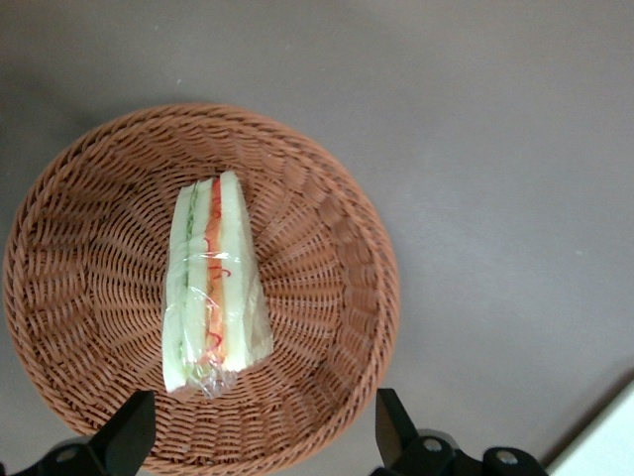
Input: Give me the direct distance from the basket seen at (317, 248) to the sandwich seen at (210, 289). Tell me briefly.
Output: It comes to 11.0cm.
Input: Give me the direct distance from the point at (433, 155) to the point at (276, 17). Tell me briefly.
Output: It comes to 16.6cm.
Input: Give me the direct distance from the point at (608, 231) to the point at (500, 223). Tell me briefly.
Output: It comes to 9.7cm.
